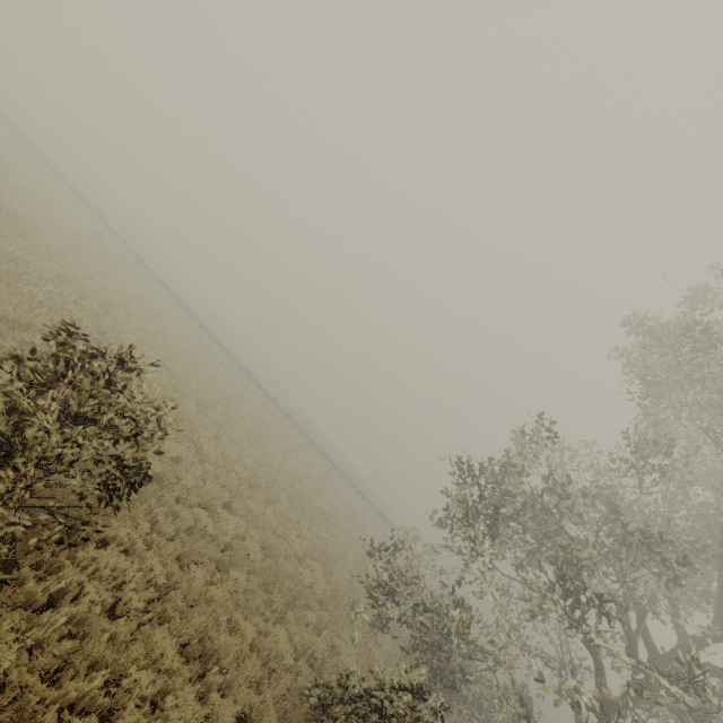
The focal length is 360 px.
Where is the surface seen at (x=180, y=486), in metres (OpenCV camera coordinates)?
(-4.92, 3.39, 9.81)

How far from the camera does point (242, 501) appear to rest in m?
12.3

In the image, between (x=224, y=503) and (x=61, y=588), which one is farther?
(x=224, y=503)

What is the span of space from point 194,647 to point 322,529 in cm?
1104

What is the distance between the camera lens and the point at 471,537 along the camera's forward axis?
355 inches

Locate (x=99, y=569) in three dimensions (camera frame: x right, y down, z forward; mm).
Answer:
(-4225, 3367, 5840)

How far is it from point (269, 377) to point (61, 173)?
25.8m

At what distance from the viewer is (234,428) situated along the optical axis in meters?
17.9

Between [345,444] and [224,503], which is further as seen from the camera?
[345,444]

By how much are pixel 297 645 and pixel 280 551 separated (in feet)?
11.4

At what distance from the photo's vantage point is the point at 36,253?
41.8ft

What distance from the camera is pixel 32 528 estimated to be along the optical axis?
5852 millimetres

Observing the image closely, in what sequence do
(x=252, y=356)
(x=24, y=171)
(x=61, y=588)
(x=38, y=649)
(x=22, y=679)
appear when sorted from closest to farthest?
(x=22, y=679) < (x=38, y=649) < (x=61, y=588) < (x=24, y=171) < (x=252, y=356)

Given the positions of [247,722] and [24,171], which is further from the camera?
[24,171]

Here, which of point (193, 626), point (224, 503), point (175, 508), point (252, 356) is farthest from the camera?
point (252, 356)

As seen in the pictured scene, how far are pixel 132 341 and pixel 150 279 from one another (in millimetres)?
14723

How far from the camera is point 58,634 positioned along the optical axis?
4.90 meters

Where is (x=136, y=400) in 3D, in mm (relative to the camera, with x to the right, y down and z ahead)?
(-3222, 557, 5168)

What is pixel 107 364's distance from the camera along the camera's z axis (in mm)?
5117

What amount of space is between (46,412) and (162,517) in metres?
4.45
